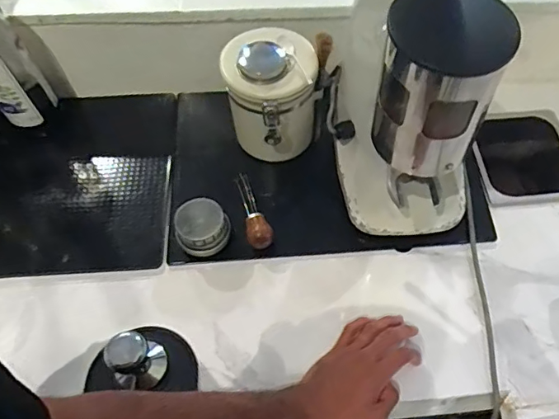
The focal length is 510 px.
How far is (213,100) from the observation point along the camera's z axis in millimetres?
802

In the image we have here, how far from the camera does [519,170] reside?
2.558ft

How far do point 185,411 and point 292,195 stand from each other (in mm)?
343

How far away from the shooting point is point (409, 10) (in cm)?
48.2

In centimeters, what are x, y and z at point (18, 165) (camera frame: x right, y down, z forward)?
(-37.4, -6.4, 78.8)

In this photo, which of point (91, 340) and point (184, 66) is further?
point (184, 66)

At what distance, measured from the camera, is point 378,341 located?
1.923 ft

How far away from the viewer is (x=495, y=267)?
2.148 ft

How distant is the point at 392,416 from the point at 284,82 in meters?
0.418

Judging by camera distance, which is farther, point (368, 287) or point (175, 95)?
point (175, 95)

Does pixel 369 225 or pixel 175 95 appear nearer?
pixel 369 225

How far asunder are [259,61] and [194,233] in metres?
0.229

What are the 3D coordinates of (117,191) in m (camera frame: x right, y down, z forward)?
(-0.241, -0.027, 0.802)

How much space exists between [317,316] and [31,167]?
0.477 m

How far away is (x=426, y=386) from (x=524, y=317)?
0.527ft

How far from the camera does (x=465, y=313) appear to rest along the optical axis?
627 millimetres

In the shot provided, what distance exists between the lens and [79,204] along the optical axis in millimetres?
842

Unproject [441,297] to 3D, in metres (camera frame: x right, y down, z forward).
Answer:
(0.211, 0.114, 0.645)

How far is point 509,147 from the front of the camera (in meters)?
0.760

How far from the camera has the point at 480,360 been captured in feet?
1.946

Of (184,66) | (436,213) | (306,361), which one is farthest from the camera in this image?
(184,66)

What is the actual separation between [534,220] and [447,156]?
0.243 m

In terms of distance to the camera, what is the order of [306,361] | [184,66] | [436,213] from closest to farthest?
1. [306,361]
2. [436,213]
3. [184,66]
